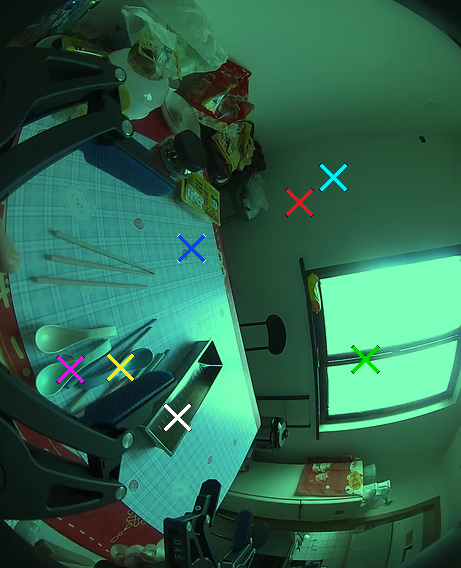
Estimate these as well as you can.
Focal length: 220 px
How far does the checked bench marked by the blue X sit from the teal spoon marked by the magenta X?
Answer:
In the real scene, the teal spoon marked by the magenta X and the checked bench marked by the blue X are separated by 423 mm, point to point.
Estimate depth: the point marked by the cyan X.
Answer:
From where the picture was taken, the point marked by the cyan X is about 1162 mm away.
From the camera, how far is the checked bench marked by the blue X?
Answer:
From the viewpoint of this photo, the checked bench marked by the blue X is 569 mm away.
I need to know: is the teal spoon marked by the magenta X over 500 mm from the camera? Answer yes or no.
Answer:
No.
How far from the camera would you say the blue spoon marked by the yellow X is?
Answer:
From the viewpoint of this photo, the blue spoon marked by the yellow X is 295 mm away.
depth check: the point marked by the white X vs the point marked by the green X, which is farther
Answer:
Of the point marked by the white X and the point marked by the green X, the camera is farther from the point marked by the green X.
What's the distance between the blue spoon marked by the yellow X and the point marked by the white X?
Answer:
The straight-line distance between the blue spoon marked by the yellow X and the point marked by the white X is 190 mm.
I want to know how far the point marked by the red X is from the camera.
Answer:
The camera is separated from the point marked by the red X by 1269 mm.
